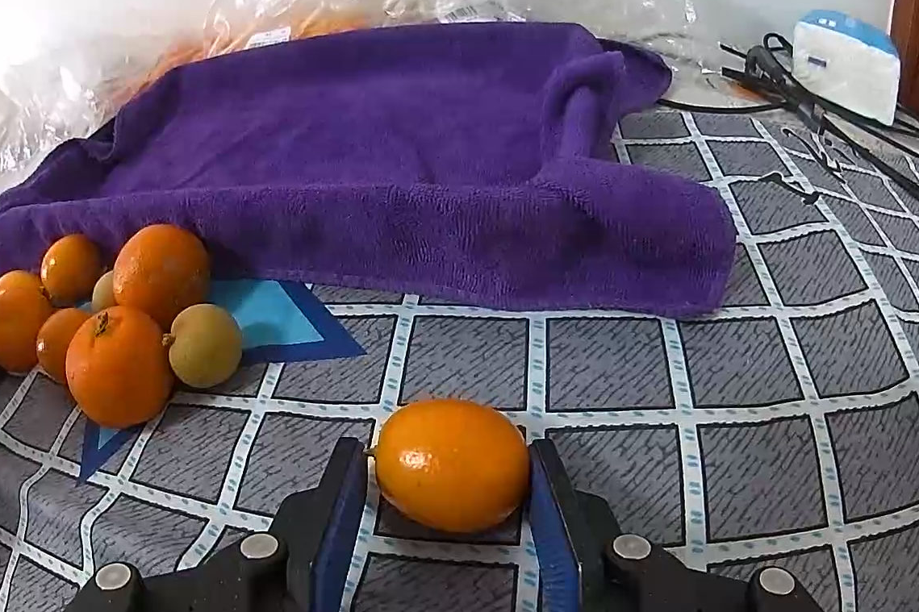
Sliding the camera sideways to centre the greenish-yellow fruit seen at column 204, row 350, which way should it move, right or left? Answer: Left.
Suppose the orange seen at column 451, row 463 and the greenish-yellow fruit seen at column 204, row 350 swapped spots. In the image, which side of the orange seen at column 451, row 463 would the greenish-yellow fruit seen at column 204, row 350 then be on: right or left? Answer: Right.
